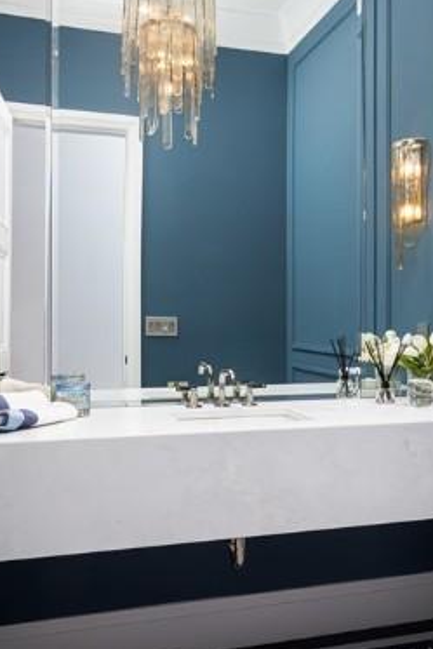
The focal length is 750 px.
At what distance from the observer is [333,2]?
8.49 feet

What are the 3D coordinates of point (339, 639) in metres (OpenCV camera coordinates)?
(0.42, 1.05, 2.64)

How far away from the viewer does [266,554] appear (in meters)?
2.60

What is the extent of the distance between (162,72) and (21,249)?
72cm

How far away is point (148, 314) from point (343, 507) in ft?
2.75

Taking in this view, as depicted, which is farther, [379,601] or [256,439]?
[379,601]

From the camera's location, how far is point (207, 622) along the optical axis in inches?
100

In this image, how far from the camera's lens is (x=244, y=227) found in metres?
2.51

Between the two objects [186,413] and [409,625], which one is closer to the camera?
[186,413]

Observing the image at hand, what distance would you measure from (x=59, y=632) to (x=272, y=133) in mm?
1730

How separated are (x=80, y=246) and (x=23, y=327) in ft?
0.98

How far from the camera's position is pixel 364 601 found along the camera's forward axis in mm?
2691

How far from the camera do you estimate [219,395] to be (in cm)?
244

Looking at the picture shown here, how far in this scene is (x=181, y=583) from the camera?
2.53m

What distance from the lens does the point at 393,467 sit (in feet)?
6.95

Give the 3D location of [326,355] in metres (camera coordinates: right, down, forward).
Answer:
(0.39, 0.10, 2.64)

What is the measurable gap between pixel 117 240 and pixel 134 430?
673 millimetres

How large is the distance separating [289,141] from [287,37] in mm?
359

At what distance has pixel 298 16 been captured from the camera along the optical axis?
2498 millimetres

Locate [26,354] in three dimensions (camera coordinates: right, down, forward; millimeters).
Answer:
(-568, 81, 2296)

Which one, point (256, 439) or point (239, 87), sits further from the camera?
point (239, 87)
